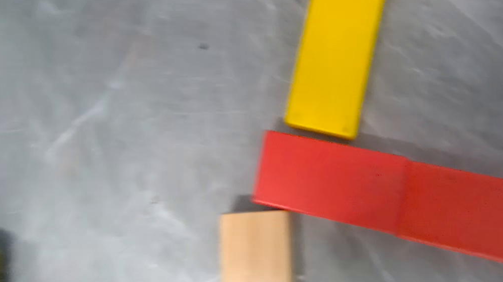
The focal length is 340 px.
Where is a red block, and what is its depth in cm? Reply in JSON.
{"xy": [329, 180], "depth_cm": 13.9}
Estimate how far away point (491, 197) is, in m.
0.129
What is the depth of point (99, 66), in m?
0.175
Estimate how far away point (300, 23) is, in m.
0.159
